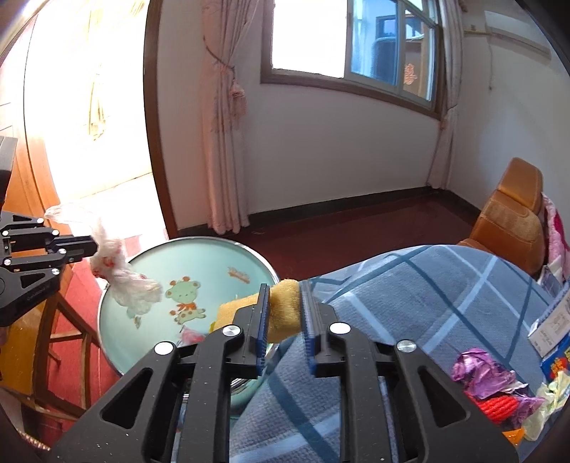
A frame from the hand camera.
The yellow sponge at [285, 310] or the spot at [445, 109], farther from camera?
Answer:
The spot at [445, 109]
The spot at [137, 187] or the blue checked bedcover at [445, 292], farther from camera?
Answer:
The spot at [137, 187]
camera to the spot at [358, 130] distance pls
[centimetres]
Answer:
130.3 cm
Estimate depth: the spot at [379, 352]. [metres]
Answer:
0.066 m
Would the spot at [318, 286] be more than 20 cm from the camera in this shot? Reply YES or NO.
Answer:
YES
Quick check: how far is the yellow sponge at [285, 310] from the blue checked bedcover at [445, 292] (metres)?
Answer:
0.227 m
